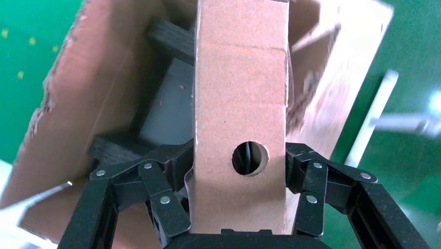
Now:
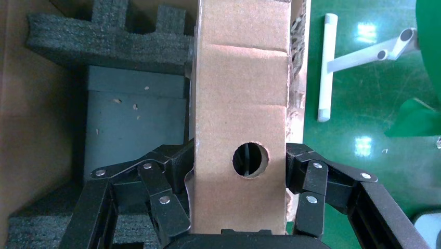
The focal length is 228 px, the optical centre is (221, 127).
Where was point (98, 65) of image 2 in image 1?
[180, 59]
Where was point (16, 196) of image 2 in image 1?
[103, 123]
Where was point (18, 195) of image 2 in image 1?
[104, 123]
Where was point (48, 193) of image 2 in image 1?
[116, 130]
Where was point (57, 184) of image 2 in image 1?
[122, 127]
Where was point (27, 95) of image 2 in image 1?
[134, 64]
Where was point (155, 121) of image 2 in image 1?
hidden
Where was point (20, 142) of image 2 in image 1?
[119, 91]
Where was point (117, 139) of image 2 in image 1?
[171, 112]
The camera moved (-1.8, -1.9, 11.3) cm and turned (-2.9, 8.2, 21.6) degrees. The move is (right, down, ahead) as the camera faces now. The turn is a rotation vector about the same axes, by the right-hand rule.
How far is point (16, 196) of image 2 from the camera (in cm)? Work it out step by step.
Match in image 1: (103, 123)
Lens distortion: small
Corrected for the turn = (103, 123) rotated by (2.9, -8.2, -21.6) degrees = (65, 165)
Parallax in x = 65 - 16 = 49 px
Pixels from centre = 65 - 221 = -156 px
Depth = (focal length · move right - pixels from centre · move ahead) / parallax = (228 · (-1.8) - (-156) · 11.3) / 49 = (-410.4 - (-1762.8)) / 49 = 1352.4 / 49 = 27.6 cm
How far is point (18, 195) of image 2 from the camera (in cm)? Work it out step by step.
Match in image 1: (104, 123)
Lens distortion: small
Corrected for the turn = (104, 123) rotated by (2.9, -8.2, -21.6) degrees = (66, 164)
Parallax in x = 66 - 18 = 48 px
Pixels from centre = 66 - 221 = -155 px
Depth = (focal length · move right - pixels from centre · move ahead) / parallax = (228 · (-1.8) - (-155) · 11.3) / 48 = (-410.4 - (-1751.5)) / 48 = 1341.1 / 48 = 27.9 cm
